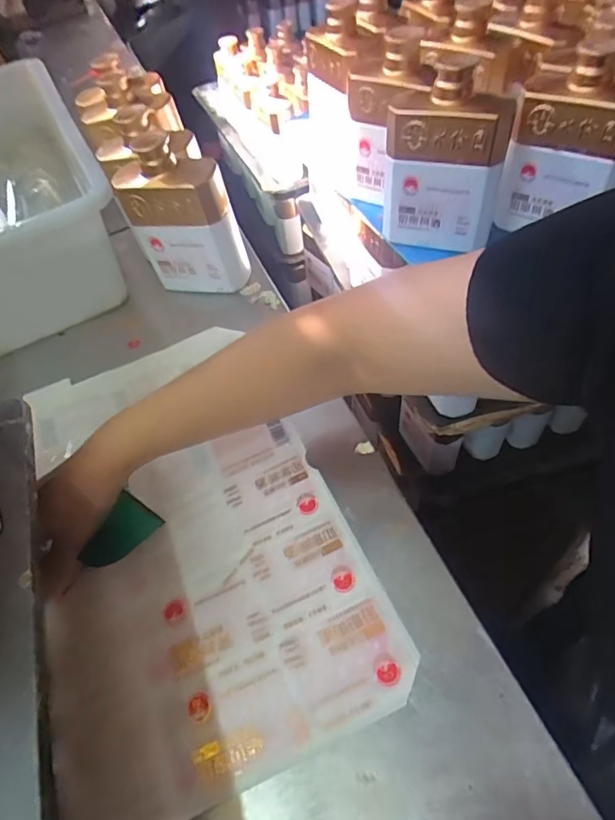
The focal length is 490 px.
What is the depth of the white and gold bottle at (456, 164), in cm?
47.8
